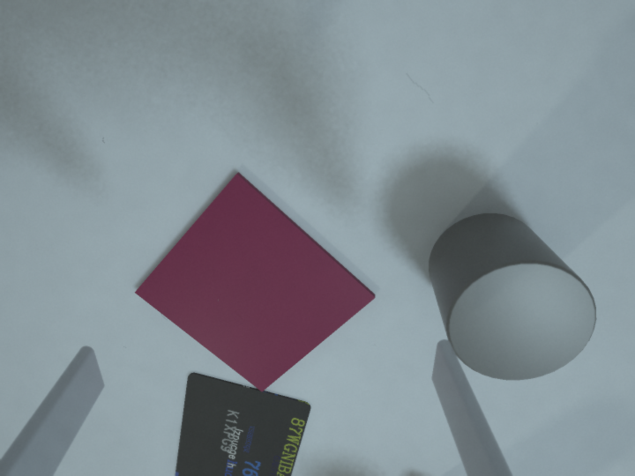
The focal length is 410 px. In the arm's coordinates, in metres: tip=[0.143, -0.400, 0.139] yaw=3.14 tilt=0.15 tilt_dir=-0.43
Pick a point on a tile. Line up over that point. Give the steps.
Tile: pixel (253, 286)
Going straight down, the gripper lands at: (300, 267)
Offset right in the picture ≈ -0.018 m
Offset up in the picture ≈ -0.009 m
Picture right, in the arm's axes = (cos(yaw), sin(yaw)) = (cos(3.14), sin(3.14)) = (-1.000, 0.002)
Picture up, in the arm's axes = (-sin(yaw), cos(yaw)) = (-0.002, -1.000)
Move = offset right · picture right + offset up · picture up = -0.018 · (-1.000, 0.002) + (-0.009) · (-0.002, -1.000) = (0.018, 0.009) m
Target = tip + move = (0.143, -0.400) + (0.018, 0.009) = (0.161, -0.391) m
Length of the move = √(0.018² + 0.009²) = 0.02012 m
Lined up already (within 0.02 m)? 0.02012 ≥ 0.02, so no
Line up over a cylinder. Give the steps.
Cylinder: pixel (508, 299)
Going straight down, the gripper lands at: (300, 267)
Offset right in the picture ≈ 0.059 m
Offset up in the picture ≈ 0.011 m (measured in the arm's xy plane; from this camera angle, the point appears below the landing spot)
Picture right, in the arm's axes = (cos(yaw), sin(yaw)) = (cos(3.14), sin(3.14)) = (-1.000, 0.002)
Picture up, in the arm's axes = (-sin(yaw), cos(yaw)) = (-0.002, -1.000)
Move = offset right · picture right + offset up · picture up = 0.059 · (-1.000, 0.002) + 0.011 · (-0.002, -1.000) = (-0.059, -0.011) m
Target = tip + move = (0.143, -0.400) + (-0.059, -0.011) = (0.084, -0.411) m
Length of the move = √((-0.059)² + (-0.011)²) = 0.060 m
Lined up already (within 0.02 m)? 0.060 ≥ 0.02, so no
